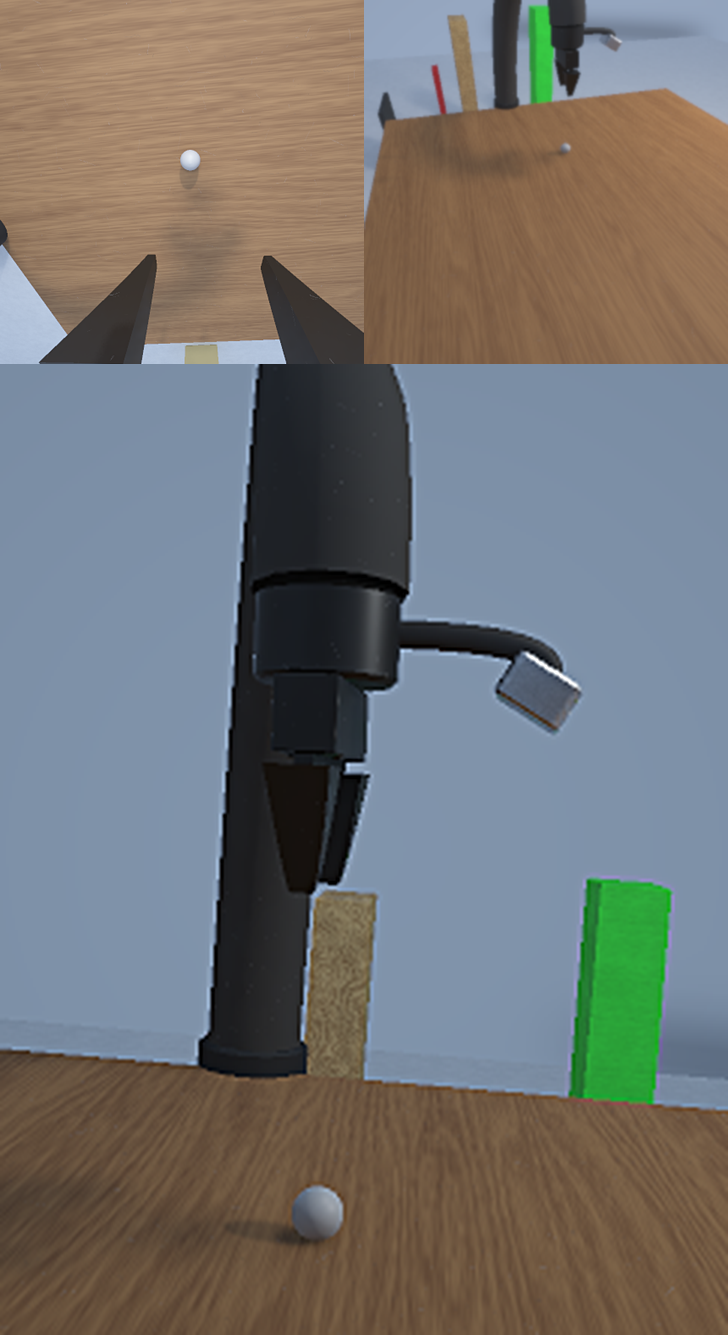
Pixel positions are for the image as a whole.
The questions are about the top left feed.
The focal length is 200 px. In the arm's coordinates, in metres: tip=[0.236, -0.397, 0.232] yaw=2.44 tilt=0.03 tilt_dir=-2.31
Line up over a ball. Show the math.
Ball: pixel (189, 160)
Going straight down, the gripper lands at: (201, 164)
Offset right in the image ≈ -0.014 m
Offset up in the image ≈ 0.014 m
Image right, in the arm's axes = (cos(yaw), sin(yaw)) = (cos(2.44), sin(2.44)) = (-0.764, 0.645)
Image up, in the arm's axes = (-sin(yaw), cos(yaw)) = (-0.645, -0.764)
Move = offset right × image right + offset up × image up = -0.014 × (-0.764, 0.645) + 0.014 × (-0.645, -0.764) = (0.002, -0.020) m
New position = tip + move = (0.236, -0.397) + (0.002, -0.020) = (0.238, -0.417) m
Length of the move = √(0.002² + (-0.020)²) = 0.02010 m
Lined up to begin with (within 0.02 m)? 0.02010 ≥ 0.02, so no
